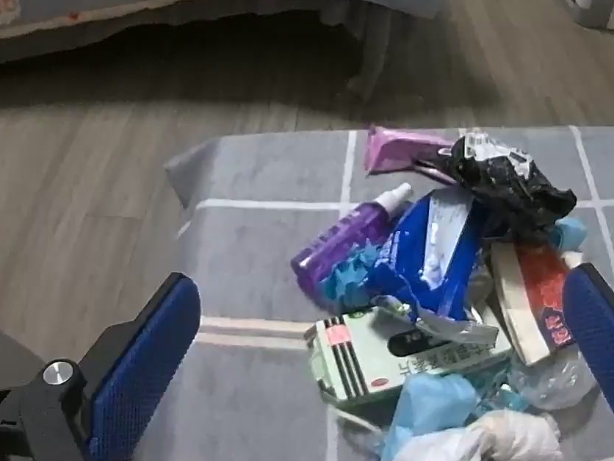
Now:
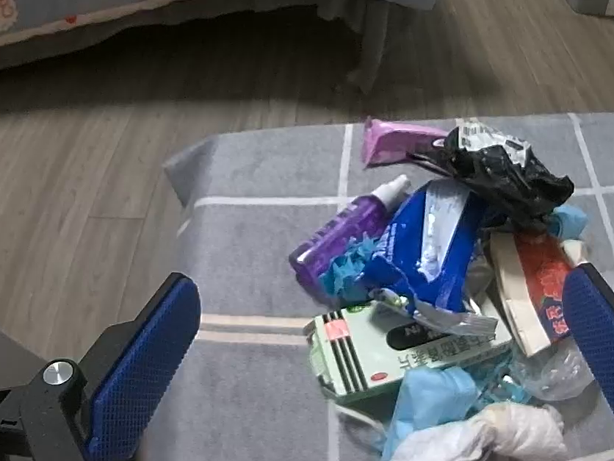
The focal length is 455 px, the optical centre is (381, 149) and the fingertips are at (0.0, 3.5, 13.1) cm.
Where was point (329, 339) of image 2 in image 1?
[330, 344]
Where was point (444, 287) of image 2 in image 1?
[446, 295]
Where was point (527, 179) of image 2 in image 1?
[530, 190]
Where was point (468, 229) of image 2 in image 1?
[471, 237]
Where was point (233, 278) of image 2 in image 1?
[234, 281]
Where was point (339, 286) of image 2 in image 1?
[341, 292]
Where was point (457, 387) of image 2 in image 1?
[457, 393]
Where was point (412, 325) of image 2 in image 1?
[413, 332]
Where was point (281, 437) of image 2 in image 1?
[279, 441]
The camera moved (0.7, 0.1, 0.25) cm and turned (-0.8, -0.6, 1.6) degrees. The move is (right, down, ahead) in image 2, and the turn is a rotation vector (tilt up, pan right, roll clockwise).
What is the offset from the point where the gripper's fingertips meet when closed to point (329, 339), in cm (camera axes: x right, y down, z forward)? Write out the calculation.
In image 1: (330, 344)
Lens distortion: large, but it has little effect on this depth
Corrected for the turn = (330, 344) rotated by (0.8, 0.6, -1.6) degrees = (340, 338)
Parallax in x = 340 - 329 = 11 px
Pixels from centre = 340 - 381 = -41 px
Depth = (focal length * move right - pixels from centre * move ahead) / parallax = (455 * 0.7 - (-41) * 0.25) / 11 = (318.5 - (-10.25)) / 11 = 328.75 / 11 = 29.9 cm
Right of the camera ~ -3.7 cm
Down from the camera ~ 13.3 cm
Offset = (right, down, depth) - fingertips = (-3.7, 13.3, 29.9) - (0.0, 3.5, 13.1) = (-3.7, 9.8, 16.8) cm
Between the fingers? no
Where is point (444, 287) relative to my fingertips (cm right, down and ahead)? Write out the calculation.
In image 1: (446, 295)
Lens distortion: small
Corrected for the turn = (446, 295) rotated by (0.8, 0.6, -1.6) degrees = (455, 286)
Parallax in x = 455 - 444 = 11 px
Pixels from centre = 455 - 381 = 74 px
Depth = (focal length * move right - pixels from centre * move ahead) / parallax = (455 * 0.7 - 74 * 0.25) / 11 = (318.5 - 18.5) / 11 = 300 / 11 = 27.3 cm
Right of the camera ~ 3.9 cm
Down from the camera ~ 8.6 cm
Offset = (right, down, depth) - fingertips = (3.9, 8.6, 27.3) - (0.0, 3.5, 13.1) = (3.9, 5.1, 14.2) cm
Between the fingers? no
